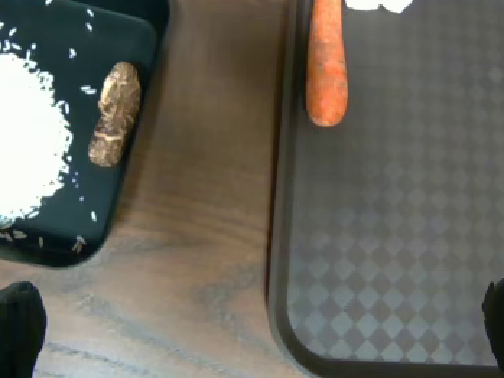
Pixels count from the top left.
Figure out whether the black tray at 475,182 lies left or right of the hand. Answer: Right
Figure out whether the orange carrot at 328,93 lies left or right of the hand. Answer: Right
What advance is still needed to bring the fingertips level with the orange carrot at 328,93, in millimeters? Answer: Roughly 227 millimeters
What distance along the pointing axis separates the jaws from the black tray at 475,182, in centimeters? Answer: Roughly 23.0 centimeters
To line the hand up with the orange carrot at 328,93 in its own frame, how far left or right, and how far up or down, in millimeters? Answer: Right 42 millimeters; down 39 millimeters
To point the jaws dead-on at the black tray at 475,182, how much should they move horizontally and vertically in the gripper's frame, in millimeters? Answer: Right 157 millimeters; down 111 millimeters
